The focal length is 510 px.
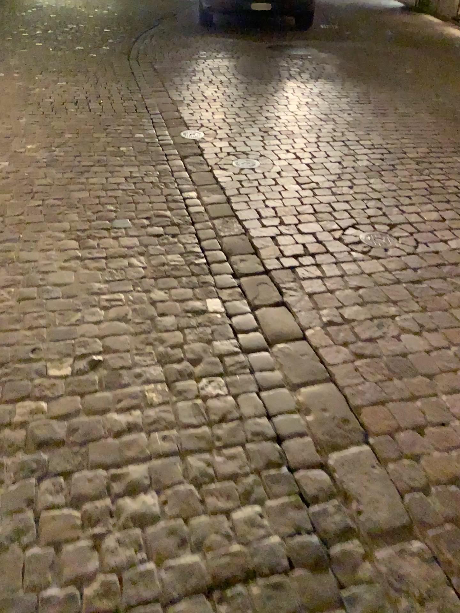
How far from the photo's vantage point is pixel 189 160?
355cm

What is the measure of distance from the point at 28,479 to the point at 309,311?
4.00 ft

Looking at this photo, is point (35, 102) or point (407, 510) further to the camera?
point (35, 102)

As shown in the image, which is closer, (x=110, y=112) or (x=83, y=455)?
(x=83, y=455)

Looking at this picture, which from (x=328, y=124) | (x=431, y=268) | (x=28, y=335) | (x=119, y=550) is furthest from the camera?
(x=328, y=124)

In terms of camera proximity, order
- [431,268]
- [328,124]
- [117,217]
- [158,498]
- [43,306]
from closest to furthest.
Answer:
[158,498] → [43,306] → [431,268] → [117,217] → [328,124]

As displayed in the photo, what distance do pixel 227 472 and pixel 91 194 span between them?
208cm

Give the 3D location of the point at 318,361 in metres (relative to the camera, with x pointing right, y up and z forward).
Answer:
(0.33, -0.22, 1.85)

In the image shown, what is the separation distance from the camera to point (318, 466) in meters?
1.48

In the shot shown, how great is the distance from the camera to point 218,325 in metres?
2.02

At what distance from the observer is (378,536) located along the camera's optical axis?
4.28 ft

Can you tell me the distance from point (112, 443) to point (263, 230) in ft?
5.05

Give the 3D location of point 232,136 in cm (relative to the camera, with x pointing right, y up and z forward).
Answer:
(3, 129, 401)

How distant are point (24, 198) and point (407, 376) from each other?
2268 millimetres

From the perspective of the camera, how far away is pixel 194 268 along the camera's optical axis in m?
2.37

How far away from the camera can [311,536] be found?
1.30 metres

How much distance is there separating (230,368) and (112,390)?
1.35ft

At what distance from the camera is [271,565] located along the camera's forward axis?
1227mm

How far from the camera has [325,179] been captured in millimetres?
3330

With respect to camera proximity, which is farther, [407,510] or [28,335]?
[28,335]

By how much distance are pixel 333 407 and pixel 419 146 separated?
9.84 feet

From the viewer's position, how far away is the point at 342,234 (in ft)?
8.81

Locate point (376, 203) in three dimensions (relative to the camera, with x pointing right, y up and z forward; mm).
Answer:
(875, 574, 3029)
